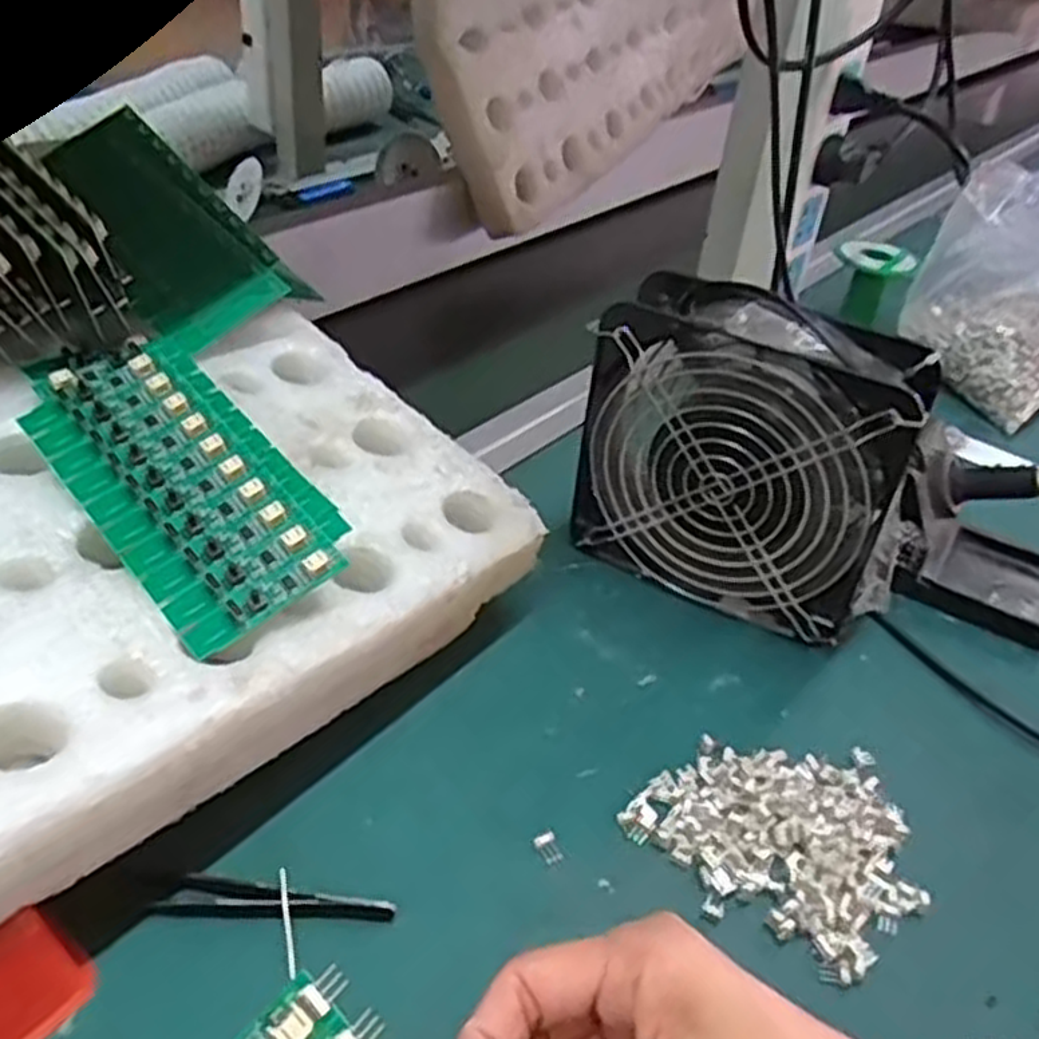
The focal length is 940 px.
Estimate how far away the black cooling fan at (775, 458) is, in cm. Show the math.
Edge pixels: (588, 391), (897, 503)
Physical span ≈ 16.3 cm
Span in the image = √((897 − 588)² + (503 − 391)²) = 329 px
Depth = focal length × physical span / span in the image = 940 × 16.3 / 329 = 46.6 cm
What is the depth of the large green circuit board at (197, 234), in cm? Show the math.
Edge pixels: (63, 142), (242, 322)
Physical span ≈ 13.0 cm
Span in the image = √((242 − 63)² + (322 − 142)²) = 254 px
Depth = focal length × physical span / span in the image = 940 × 13.0 / 254 = 48.1 cm
